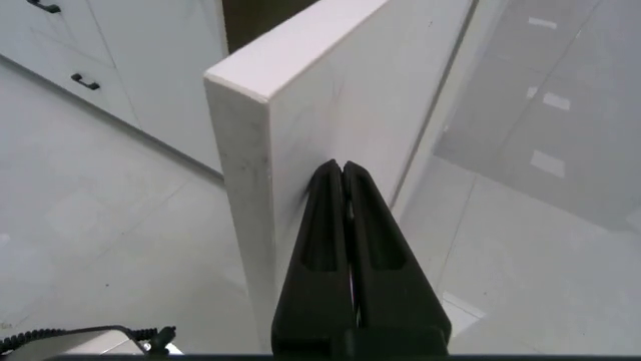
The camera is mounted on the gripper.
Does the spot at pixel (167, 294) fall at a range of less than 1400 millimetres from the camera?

Yes

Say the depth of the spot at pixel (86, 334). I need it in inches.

19.5

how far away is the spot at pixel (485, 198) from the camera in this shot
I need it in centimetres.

99.9

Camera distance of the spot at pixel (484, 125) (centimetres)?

102.3

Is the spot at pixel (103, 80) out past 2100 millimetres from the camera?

No

